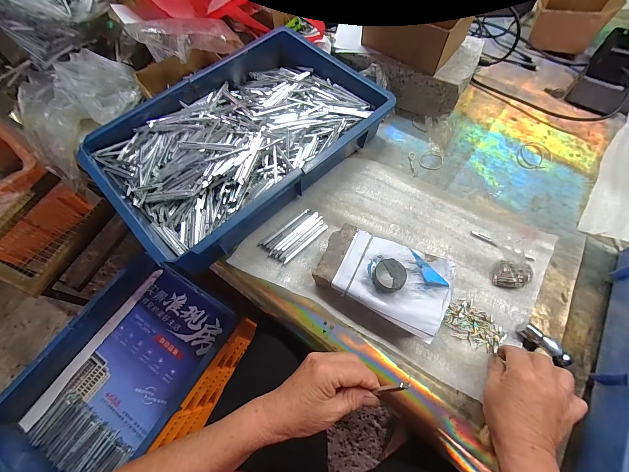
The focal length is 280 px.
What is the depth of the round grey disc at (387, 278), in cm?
35.4
